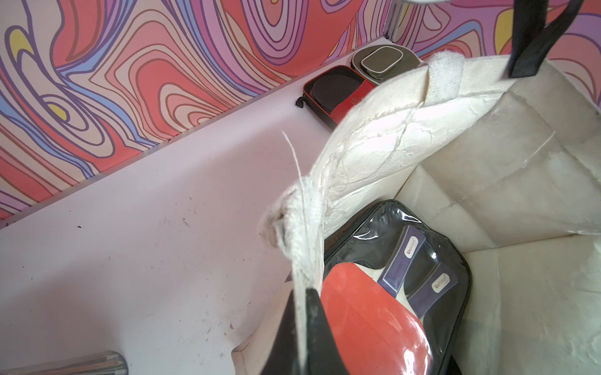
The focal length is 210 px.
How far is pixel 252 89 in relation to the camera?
599 millimetres

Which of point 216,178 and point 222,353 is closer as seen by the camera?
point 222,353

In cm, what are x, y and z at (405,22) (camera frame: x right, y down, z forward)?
(36.8, -53.8, 74.1)

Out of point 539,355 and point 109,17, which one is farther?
point 109,17

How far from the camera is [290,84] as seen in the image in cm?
61.9

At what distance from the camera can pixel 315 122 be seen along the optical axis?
0.547 meters

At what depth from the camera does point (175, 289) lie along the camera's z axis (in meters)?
0.358

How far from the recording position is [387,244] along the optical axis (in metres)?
0.303

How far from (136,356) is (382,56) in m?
0.859

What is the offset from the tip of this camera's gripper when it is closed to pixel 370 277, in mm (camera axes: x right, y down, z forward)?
(91, 65, 182)

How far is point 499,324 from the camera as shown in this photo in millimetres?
244

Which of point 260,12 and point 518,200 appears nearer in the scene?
point 518,200

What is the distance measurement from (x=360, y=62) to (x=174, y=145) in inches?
22.36

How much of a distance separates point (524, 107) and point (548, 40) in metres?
0.051

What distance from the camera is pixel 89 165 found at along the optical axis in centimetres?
46.3

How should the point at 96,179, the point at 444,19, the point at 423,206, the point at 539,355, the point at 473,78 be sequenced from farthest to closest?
the point at 444,19
the point at 96,179
the point at 423,206
the point at 539,355
the point at 473,78

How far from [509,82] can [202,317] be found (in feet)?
1.506

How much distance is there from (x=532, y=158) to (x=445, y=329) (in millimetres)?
214

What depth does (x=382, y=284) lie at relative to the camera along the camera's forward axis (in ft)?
0.910

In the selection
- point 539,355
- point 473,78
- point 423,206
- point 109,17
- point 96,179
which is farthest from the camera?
point 96,179

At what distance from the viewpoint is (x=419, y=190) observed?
0.999ft

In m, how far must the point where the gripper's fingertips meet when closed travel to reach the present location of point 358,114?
0.112

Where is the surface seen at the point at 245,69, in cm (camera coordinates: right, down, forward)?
(-14.7, -28.2, 54.9)

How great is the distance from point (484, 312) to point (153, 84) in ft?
2.191

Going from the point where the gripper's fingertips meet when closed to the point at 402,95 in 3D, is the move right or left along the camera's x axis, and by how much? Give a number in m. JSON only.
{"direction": "right", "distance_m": 0.070}

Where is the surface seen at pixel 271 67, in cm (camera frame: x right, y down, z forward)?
(-8.4, -30.8, 59.2)

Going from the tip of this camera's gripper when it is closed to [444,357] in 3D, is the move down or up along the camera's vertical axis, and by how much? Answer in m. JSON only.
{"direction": "down", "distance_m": 0.146}
